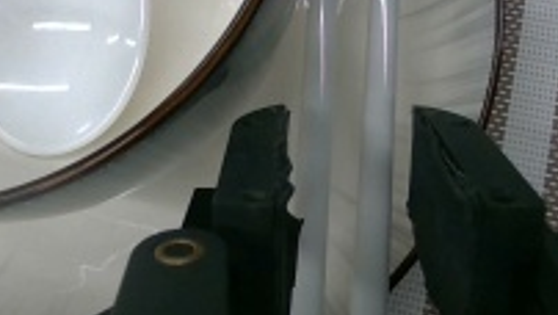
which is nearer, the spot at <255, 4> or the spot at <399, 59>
the spot at <255, 4>
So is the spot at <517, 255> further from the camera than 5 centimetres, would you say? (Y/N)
Y
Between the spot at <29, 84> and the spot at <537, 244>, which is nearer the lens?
the spot at <537, 244>
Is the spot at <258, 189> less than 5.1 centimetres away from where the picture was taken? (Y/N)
N
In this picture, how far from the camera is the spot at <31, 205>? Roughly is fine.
around 9 centimetres
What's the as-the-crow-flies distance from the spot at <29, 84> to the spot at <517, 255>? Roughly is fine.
around 11 centimetres
